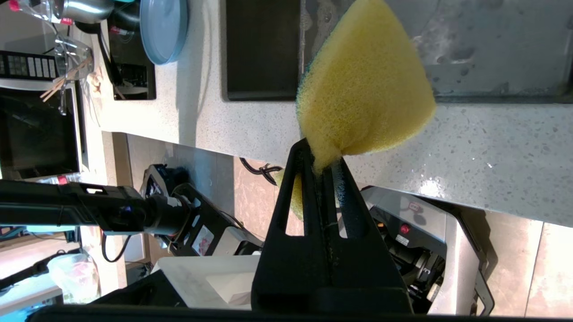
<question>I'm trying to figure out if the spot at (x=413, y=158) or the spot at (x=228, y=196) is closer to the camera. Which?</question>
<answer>The spot at (x=413, y=158)</answer>
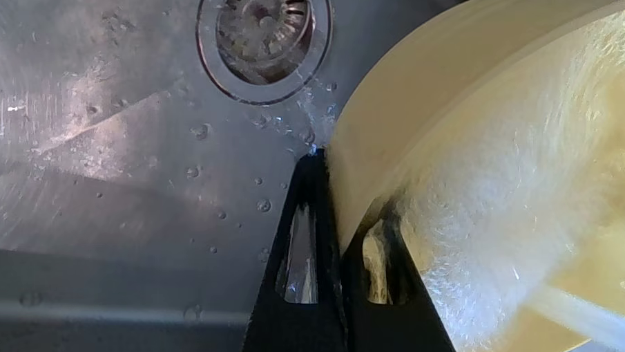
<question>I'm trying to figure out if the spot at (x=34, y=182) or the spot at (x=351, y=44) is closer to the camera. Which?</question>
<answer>The spot at (x=34, y=182)</answer>
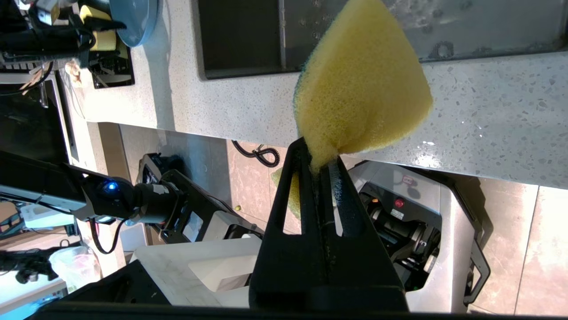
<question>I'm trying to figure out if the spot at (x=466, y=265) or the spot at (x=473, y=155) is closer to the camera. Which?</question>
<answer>The spot at (x=473, y=155)</answer>
